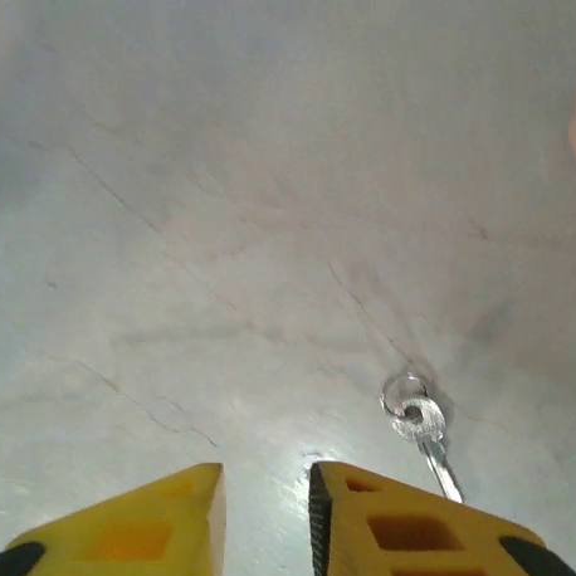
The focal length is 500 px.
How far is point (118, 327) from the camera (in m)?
0.200
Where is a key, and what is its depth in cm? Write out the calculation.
Pixel: (420, 425)
Edge pixels: (393, 379), (462, 494)
Apparent size = √((462 − 393)² + (494 − 379)²) = 134 px
True size ≈ 3.8 cm
Distance from the camera = focal length × true size ÷ apparent size = 500 × 3.8 ÷ 134 = 14.2 cm
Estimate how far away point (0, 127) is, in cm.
22.7
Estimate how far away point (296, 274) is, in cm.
16.2
